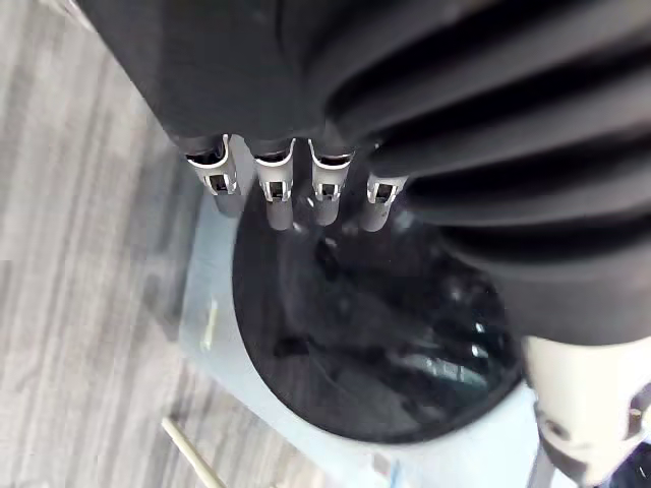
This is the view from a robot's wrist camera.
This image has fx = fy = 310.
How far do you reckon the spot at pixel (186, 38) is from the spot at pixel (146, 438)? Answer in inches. Roughly 35.8in.
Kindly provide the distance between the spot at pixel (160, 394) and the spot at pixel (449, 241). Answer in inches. Roughly 33.2in.
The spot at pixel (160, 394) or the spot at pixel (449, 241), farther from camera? The spot at pixel (160, 394).
